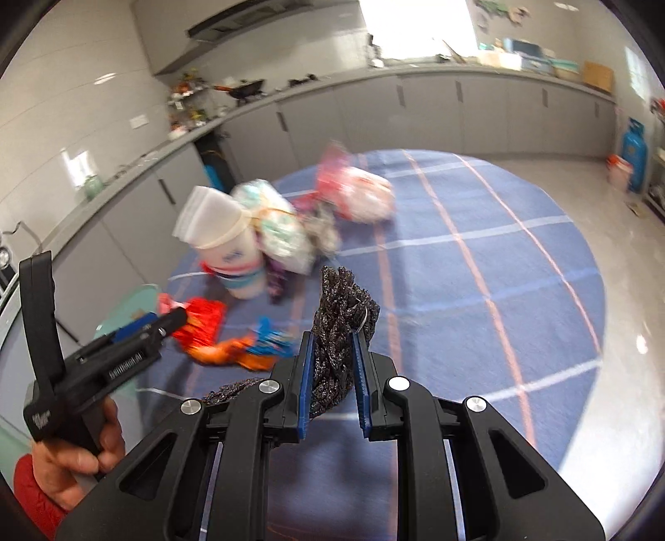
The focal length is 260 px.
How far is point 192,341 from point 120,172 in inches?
60.75

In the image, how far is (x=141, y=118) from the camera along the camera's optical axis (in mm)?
1264

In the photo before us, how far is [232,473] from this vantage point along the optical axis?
42 mm

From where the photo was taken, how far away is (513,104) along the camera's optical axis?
1.204 meters

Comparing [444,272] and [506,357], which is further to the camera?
[444,272]

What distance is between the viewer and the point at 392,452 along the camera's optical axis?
131 mm

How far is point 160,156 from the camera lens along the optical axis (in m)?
0.915

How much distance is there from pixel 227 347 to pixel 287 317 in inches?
2.60

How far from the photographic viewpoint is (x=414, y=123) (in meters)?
1.459

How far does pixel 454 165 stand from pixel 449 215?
0.161 meters

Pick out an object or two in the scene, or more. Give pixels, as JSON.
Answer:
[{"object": "black mesh scrubber", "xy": [344, 316]}]

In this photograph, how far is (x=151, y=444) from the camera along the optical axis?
4.6 cm

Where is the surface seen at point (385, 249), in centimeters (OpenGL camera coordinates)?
(6.3, 2.6, -28.1)

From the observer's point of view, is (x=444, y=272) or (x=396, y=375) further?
(x=444, y=272)

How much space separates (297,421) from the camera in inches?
2.57

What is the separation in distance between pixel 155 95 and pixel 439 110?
2.207 m

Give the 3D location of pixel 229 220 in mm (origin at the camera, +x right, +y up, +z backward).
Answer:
(-97, 51, -233)

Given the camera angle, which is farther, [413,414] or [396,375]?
[396,375]
